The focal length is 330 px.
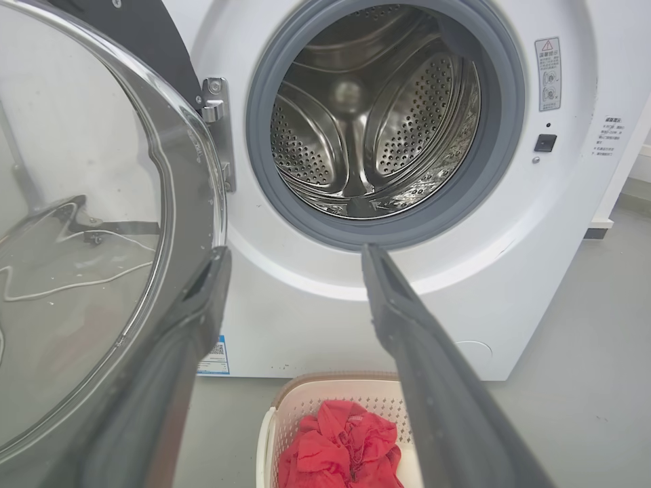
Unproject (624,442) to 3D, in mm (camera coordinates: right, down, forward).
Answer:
(535, 356, 603)

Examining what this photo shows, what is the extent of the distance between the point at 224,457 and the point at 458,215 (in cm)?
53.2

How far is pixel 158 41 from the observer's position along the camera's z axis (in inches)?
10.46

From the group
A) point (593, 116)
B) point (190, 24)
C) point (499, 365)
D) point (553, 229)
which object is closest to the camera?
point (190, 24)

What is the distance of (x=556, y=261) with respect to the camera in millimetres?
509

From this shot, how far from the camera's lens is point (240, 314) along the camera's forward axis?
543 mm

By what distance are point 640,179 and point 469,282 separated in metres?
1.671

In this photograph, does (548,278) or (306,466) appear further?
(548,278)

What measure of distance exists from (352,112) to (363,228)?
1.241 feet

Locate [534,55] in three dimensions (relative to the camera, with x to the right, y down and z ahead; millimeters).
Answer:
(237, -215, 377)

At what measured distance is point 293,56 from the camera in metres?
0.369

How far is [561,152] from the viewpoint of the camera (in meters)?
0.435

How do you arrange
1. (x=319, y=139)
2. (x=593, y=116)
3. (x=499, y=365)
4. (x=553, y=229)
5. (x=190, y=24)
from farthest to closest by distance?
(x=319, y=139) > (x=499, y=365) > (x=553, y=229) > (x=593, y=116) > (x=190, y=24)

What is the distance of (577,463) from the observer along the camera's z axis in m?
0.570

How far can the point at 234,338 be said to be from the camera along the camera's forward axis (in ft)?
1.882

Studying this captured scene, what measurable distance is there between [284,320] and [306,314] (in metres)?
0.038

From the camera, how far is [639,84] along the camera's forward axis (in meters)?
0.378

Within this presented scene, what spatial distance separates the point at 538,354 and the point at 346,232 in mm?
587

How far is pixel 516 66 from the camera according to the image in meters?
0.380

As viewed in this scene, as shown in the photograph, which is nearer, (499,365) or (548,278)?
(548,278)

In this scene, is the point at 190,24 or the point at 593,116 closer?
the point at 190,24

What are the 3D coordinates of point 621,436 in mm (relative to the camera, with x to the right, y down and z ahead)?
(535, 350, 610)

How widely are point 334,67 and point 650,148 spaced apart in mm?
1577
